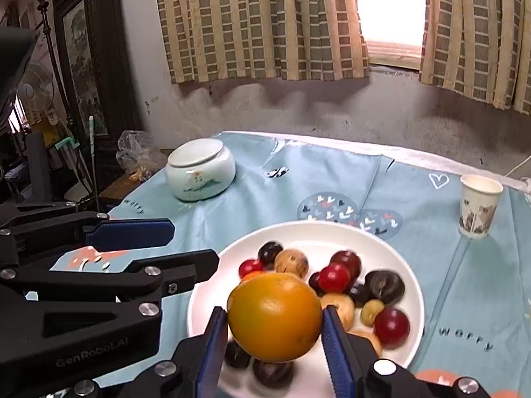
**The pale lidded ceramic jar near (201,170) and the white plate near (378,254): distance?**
~32.4 cm.

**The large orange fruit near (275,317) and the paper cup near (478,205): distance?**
~38.1 cm.

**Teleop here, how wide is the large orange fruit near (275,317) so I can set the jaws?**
~3.8 cm.

